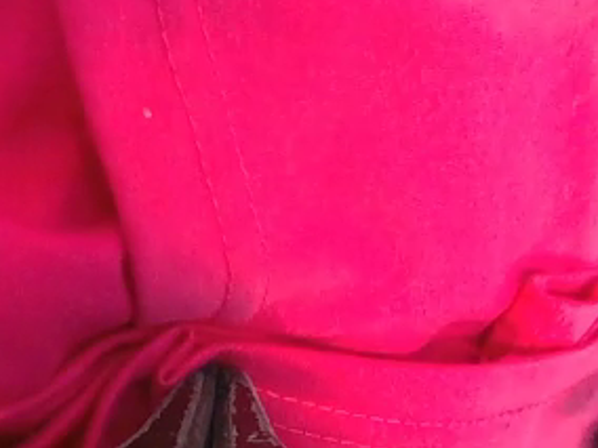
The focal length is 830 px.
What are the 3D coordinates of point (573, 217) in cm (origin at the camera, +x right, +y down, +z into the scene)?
(6.0, -0.1, 18.5)

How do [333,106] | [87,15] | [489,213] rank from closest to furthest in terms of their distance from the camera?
1. [87,15]
2. [333,106]
3. [489,213]

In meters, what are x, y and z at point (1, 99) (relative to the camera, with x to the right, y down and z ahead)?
(-0.044, -0.018, 0.120)

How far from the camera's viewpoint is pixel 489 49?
15.4 cm

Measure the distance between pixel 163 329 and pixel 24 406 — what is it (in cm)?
2.6

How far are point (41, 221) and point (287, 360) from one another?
0.176 ft

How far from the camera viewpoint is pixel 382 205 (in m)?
0.152

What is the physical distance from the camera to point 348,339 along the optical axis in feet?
0.521

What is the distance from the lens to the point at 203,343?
0.141 meters

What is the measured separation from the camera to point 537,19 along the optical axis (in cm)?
15.9

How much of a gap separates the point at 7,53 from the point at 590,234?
0.440 feet

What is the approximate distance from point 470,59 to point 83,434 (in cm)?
9.5

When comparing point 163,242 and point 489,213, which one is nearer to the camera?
point 163,242

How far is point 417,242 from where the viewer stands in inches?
6.20

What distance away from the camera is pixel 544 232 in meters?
0.180

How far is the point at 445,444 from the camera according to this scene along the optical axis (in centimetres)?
17.8

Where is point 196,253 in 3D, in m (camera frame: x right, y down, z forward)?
(-0.017, 0.005, 0.136)

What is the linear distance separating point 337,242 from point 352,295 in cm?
1.2

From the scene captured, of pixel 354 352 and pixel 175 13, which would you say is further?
pixel 354 352

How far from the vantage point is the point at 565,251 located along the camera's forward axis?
18.8cm

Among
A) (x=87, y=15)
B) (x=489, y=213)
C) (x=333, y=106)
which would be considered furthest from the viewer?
(x=489, y=213)

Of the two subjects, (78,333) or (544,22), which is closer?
(78,333)
